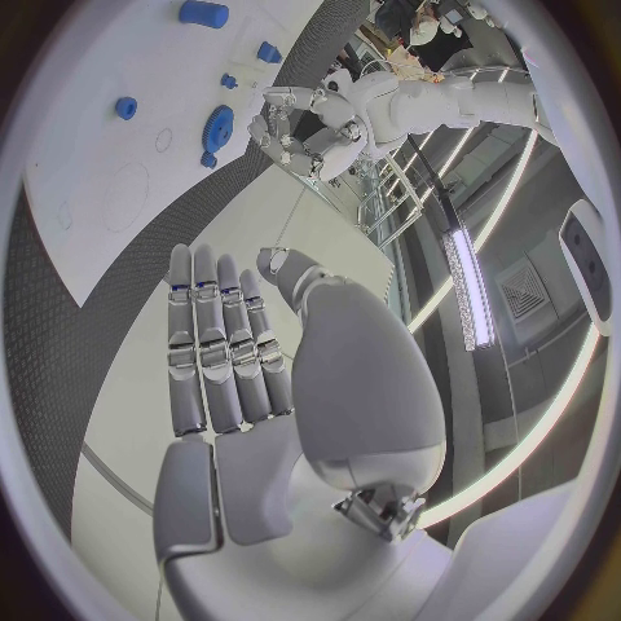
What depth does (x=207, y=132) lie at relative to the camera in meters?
0.154

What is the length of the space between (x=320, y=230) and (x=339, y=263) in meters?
0.216

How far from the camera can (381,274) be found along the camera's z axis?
47.75 inches

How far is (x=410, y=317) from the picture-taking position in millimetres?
1846

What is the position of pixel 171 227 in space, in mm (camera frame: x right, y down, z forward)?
(-209, -104, 214)

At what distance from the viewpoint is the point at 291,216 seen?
103.6 centimetres

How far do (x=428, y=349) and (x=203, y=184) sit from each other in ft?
7.323

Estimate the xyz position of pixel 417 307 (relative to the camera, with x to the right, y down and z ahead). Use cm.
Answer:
(141.5, -2.2, 189.6)

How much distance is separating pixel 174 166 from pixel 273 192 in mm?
960

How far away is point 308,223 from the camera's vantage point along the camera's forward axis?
106.6cm

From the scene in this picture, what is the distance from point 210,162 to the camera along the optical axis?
19.5 cm

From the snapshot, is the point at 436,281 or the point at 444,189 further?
the point at 436,281

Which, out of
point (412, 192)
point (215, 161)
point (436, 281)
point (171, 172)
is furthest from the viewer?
point (436, 281)

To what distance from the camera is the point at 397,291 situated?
2084 millimetres

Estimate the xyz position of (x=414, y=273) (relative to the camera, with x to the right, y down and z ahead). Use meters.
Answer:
(1.535, -0.399, 2.099)

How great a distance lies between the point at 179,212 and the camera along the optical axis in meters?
0.215

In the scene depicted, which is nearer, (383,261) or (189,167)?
(189,167)

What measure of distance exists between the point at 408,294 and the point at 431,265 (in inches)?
18.75

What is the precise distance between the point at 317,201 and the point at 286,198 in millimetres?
206

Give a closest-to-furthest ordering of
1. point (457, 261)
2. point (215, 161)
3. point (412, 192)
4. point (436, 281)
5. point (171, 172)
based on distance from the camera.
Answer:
1. point (171, 172)
2. point (215, 161)
3. point (457, 261)
4. point (412, 192)
5. point (436, 281)

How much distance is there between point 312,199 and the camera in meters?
1.054

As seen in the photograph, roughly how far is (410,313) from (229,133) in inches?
86.70

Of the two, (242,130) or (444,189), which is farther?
(444,189)
